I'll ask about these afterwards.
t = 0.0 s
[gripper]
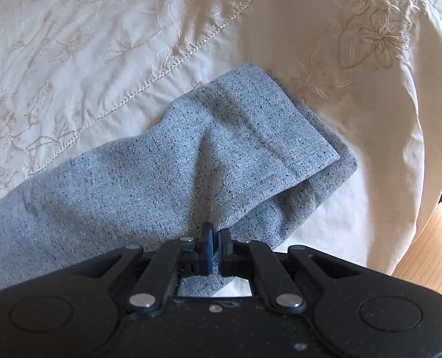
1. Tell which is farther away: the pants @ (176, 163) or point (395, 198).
point (395, 198)
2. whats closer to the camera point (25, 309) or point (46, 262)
point (25, 309)
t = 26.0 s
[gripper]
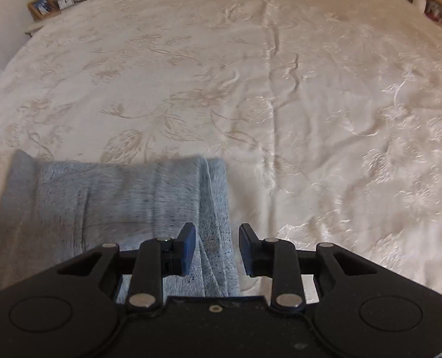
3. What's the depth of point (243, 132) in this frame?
32.3 cm
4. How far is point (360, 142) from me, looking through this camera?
31.2 cm
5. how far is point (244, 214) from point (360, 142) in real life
20.2 cm
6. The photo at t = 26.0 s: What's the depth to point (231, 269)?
23.0 cm
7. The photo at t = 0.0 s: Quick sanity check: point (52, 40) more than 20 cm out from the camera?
yep
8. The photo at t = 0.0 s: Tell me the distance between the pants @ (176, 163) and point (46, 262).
13.8 cm
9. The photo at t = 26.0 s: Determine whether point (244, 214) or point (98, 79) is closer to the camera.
point (244, 214)
